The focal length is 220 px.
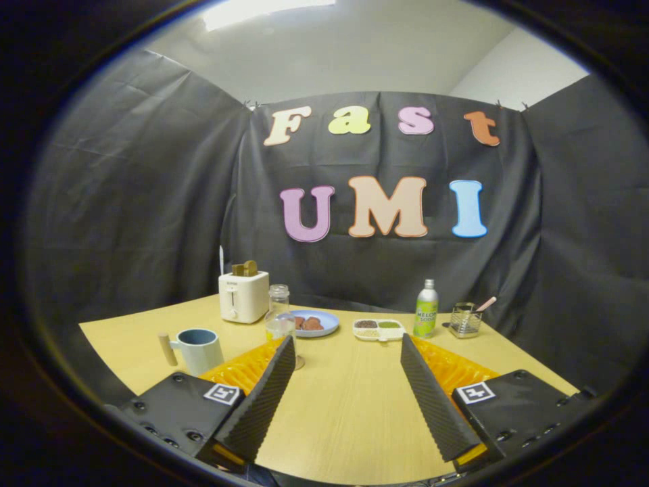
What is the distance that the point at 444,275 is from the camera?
2.772ft

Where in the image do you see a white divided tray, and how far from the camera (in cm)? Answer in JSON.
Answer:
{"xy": [378, 329], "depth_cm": 59.8}

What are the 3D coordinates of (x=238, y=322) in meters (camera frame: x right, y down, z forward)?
(-0.290, 0.292, 0.649)

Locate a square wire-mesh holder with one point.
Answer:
(464,320)

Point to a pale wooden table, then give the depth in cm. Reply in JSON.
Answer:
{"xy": [350, 406], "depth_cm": 27.0}

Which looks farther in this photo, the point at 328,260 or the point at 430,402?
the point at 328,260

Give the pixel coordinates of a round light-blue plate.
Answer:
(329, 324)

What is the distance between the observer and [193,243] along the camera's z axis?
1030 millimetres

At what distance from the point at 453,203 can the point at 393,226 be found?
30.7cm

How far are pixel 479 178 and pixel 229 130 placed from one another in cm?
152.5

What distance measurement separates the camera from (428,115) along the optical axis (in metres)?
0.937

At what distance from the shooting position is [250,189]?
4.064 ft

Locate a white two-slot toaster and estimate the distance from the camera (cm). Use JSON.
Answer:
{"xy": [244, 295], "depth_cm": 64.1}

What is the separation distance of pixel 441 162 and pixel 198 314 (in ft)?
4.217

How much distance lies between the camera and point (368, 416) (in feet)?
0.779

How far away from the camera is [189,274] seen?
3.266 ft

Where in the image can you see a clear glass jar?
(278,297)

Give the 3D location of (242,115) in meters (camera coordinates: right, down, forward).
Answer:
(-0.647, -1.082, 1.292)

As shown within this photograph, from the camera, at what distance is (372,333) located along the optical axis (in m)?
0.574

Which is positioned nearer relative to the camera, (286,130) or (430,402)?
(430,402)

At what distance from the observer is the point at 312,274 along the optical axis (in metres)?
1.055

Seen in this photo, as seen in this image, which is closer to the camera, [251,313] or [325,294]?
[251,313]

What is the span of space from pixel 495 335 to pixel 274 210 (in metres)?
1.166
